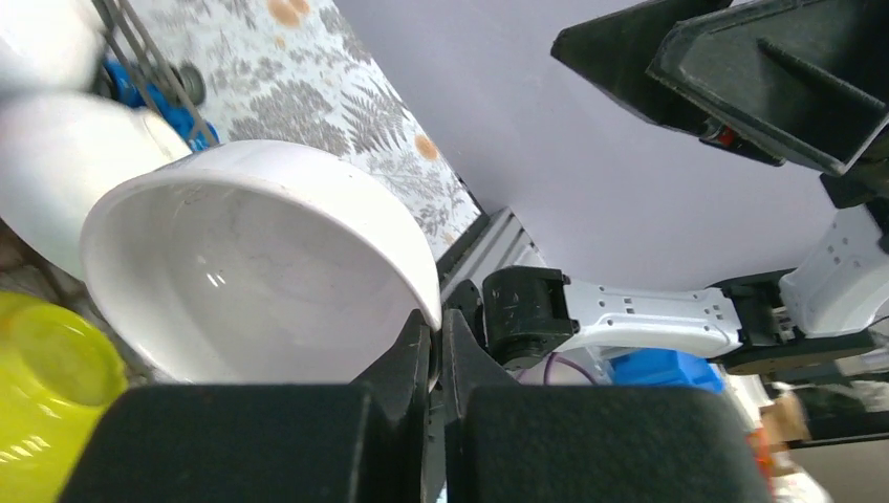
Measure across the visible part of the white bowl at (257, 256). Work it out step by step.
Physical size ≈ 10.4 cm
Edges: (83, 261), (433, 261)
Apparent size = 433 − 83 = 350 px
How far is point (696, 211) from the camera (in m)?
0.64
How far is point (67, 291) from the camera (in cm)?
27.6
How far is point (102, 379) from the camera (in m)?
0.21
